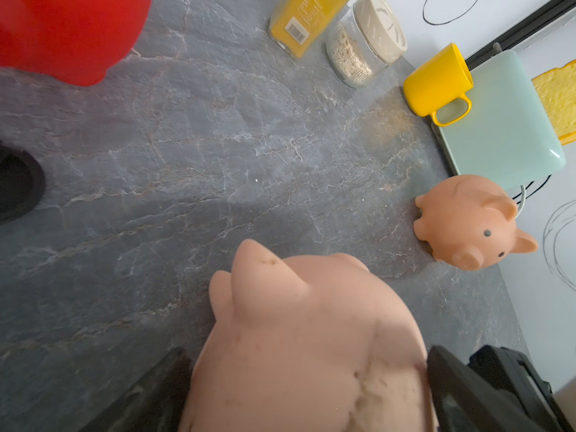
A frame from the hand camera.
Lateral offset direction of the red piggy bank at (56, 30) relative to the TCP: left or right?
Left, I think.
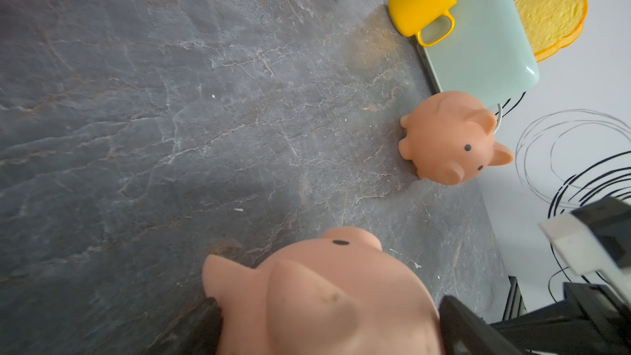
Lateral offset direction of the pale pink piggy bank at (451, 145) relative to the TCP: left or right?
Right, I think.
